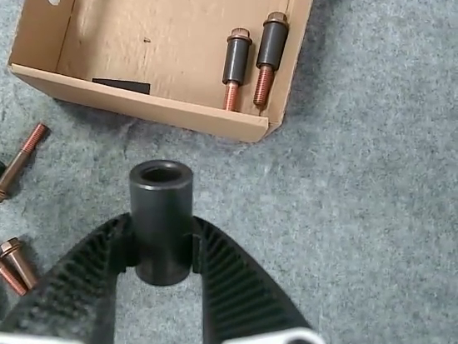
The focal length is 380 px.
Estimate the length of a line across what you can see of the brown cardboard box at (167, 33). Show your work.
Physical size: about 19.9 cm
Endpoints: (25, 2), (296, 62)
Size in pixels = sqrt((296 - 25)^2 + (62 - 2)^2) = 278 px
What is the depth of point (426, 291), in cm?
29.6
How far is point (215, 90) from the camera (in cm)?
32.0
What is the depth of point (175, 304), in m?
0.31
